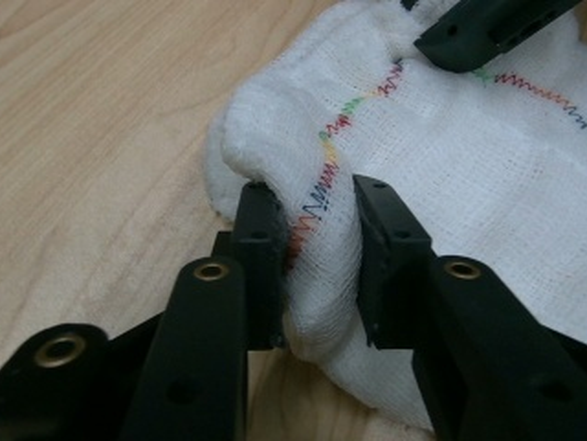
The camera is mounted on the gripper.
Question: Is the cloth at (487, 184) less than 5 cm away from where the picture was taken?
Answer: no

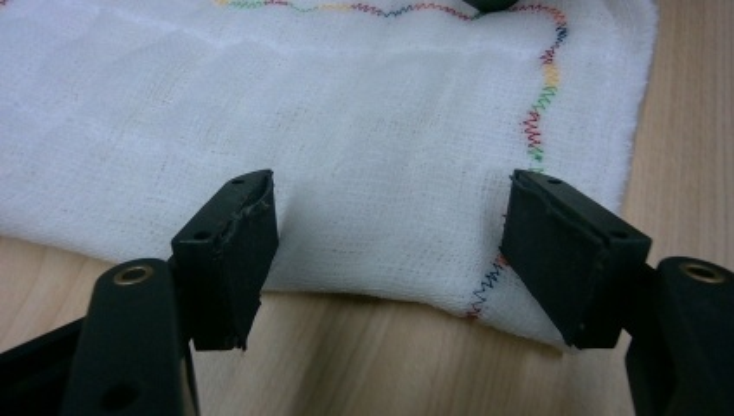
Question: Is the cloth at (347, 111) less than 6 cm away from where the picture was taken?
Answer: no

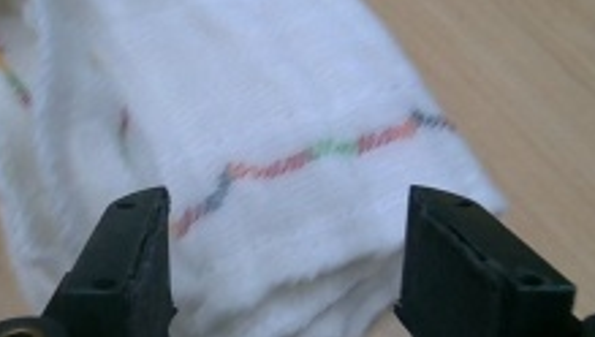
Question: Is the towel at (248, 137) less than 7 cm away from where the picture was taken?
Answer: no

